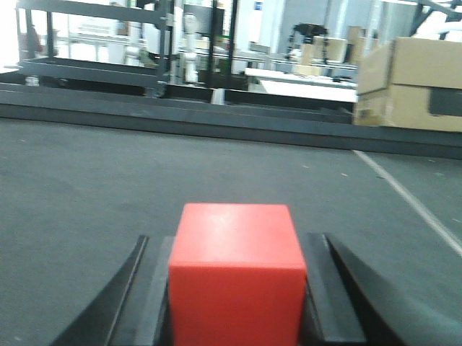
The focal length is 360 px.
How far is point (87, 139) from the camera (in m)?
0.934
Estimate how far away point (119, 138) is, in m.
0.967
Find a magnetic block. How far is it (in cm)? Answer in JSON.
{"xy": [237, 269], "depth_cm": 8.8}
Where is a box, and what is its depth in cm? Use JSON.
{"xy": [415, 83], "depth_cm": 99.0}
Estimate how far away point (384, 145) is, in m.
1.068
